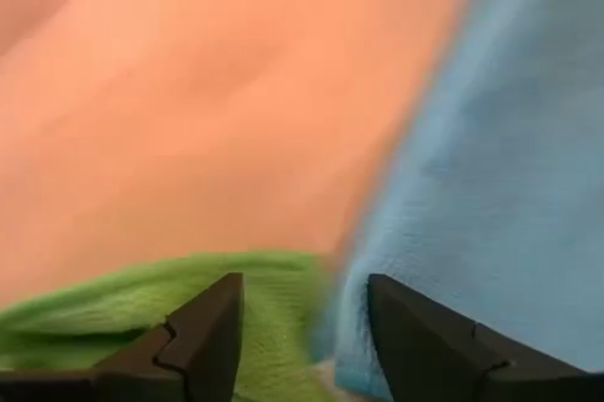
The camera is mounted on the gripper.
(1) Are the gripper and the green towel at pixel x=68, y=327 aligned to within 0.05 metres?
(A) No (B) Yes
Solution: (A) No
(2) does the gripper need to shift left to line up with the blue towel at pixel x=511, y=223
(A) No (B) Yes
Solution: (A) No
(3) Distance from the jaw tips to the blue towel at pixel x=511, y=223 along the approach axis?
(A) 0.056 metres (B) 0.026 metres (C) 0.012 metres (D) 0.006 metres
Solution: (B) 0.026 metres
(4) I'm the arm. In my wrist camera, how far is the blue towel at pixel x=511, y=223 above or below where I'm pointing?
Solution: 0.010 metres up.
